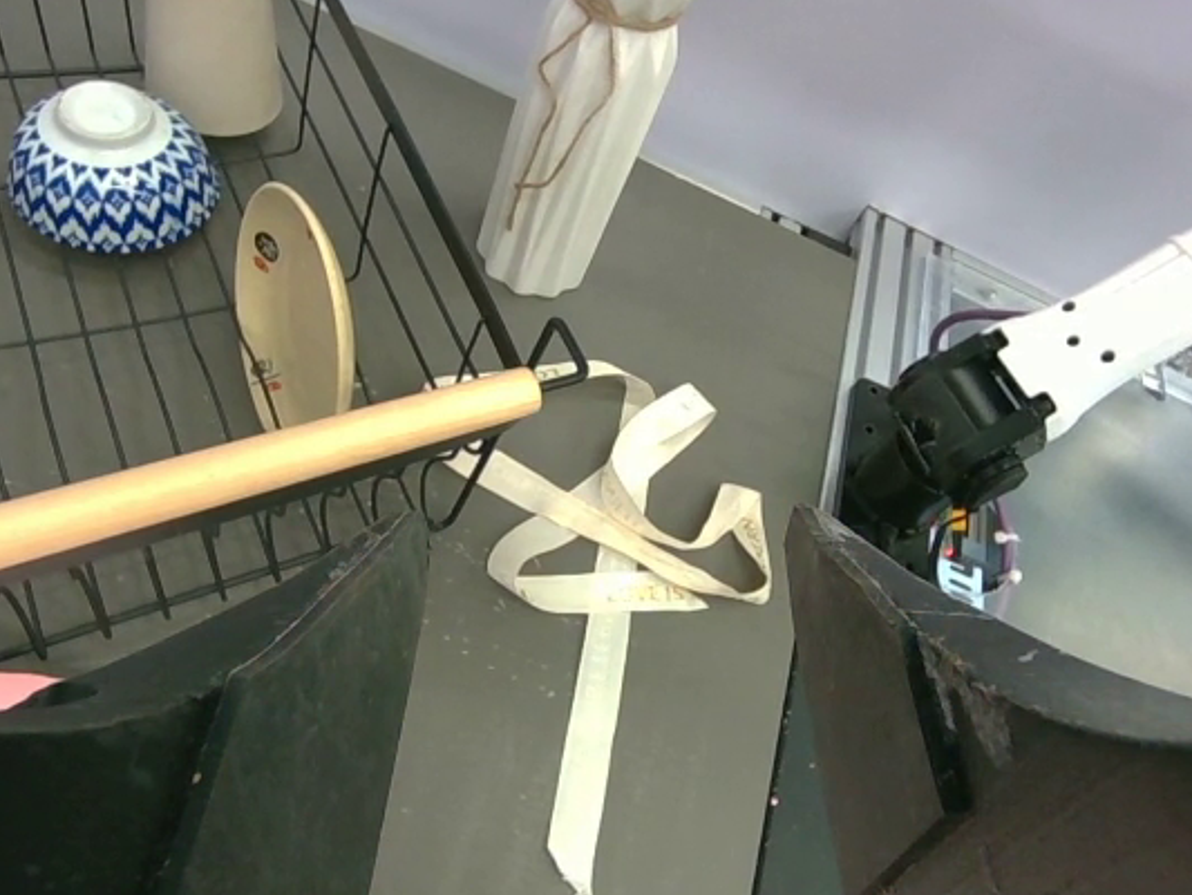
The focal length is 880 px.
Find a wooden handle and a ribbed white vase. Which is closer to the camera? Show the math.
Wooden handle: at (21, 531), depth ≈ 25.0 cm
Ribbed white vase: at (602, 61), depth ≈ 46.9 cm
Depths: 25.0 < 46.9
Closer to the camera: wooden handle
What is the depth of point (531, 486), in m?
0.537
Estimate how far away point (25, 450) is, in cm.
44.3
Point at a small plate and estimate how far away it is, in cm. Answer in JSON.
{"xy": [289, 289], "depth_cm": 48.5}
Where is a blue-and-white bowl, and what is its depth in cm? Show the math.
Position in the image: (110, 171)
Opposite edges: (76, 246), (150, 98)
Apparent size = √((150 - 76)² + (246 - 98)²) = 165 px
Real size ≈ 9.7 cm
Depth = focal length × real size / apparent size = 880 × 9.7 / 165 = 51.7 cm
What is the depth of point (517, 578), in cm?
49.9
